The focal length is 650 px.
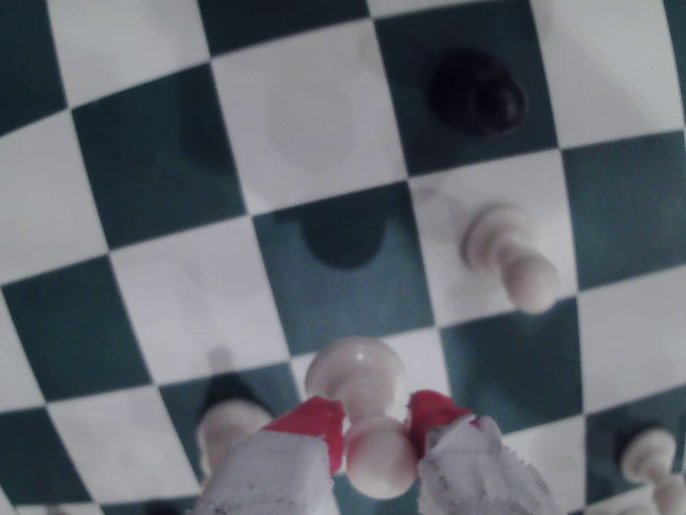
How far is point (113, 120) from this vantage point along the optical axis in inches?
5.53

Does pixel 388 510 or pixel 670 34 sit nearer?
pixel 670 34

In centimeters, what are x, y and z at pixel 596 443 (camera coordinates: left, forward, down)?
(-7.5, 17.2, 5.5)

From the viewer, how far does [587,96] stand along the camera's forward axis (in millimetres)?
140

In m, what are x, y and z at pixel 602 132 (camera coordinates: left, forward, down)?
(-0.063, 0.143, -0.031)

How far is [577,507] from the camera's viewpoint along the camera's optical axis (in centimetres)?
18.0

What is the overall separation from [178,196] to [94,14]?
1.99 inches

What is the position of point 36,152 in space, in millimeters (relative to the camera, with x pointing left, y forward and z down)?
(76, 142, -27)

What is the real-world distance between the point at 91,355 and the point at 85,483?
47 millimetres

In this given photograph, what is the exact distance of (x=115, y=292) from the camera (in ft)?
0.51

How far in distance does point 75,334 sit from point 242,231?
2.15 inches

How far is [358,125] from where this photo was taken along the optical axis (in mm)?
143

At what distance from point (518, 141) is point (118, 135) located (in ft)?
0.31

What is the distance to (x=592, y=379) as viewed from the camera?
0.539 feet

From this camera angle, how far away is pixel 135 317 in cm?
15.6

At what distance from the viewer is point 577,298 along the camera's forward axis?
0.514ft

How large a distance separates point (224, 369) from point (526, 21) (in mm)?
114

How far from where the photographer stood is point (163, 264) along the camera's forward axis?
15.2 cm

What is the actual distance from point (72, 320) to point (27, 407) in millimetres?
36
